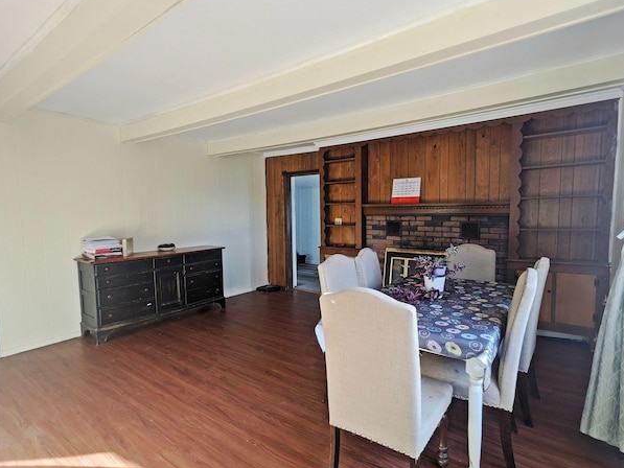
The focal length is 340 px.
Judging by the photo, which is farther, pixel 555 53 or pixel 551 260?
pixel 551 260

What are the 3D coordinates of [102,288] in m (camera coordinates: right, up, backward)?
(-2.23, -0.59, -3.64)

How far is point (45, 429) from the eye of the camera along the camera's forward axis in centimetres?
221

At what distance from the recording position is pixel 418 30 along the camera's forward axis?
198 cm

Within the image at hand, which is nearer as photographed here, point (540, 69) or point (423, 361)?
point (423, 361)

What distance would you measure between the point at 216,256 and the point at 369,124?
2713 mm

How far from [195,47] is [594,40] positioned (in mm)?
2571

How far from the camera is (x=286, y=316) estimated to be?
4424 millimetres

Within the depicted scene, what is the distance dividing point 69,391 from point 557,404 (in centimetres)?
364

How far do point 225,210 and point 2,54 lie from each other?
3.39 meters

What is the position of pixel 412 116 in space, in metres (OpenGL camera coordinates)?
(1.00, 1.18, -3.42)

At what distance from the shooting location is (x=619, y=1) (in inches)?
59.5

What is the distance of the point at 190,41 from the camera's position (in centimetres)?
212

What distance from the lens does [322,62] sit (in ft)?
7.86

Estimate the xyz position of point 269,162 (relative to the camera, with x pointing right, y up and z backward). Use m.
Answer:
(-0.75, 1.25, -5.96)

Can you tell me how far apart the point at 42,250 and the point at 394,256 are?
13.1ft

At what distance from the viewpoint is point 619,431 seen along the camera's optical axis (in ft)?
5.77

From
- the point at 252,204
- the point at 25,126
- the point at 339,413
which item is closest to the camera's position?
the point at 339,413

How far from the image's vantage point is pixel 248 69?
2.57m

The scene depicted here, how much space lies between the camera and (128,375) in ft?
9.59

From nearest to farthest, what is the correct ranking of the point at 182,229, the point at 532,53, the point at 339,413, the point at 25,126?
the point at 339,413 → the point at 532,53 → the point at 25,126 → the point at 182,229

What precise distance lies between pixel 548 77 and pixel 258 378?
3358 mm

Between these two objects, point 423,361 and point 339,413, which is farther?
point 423,361
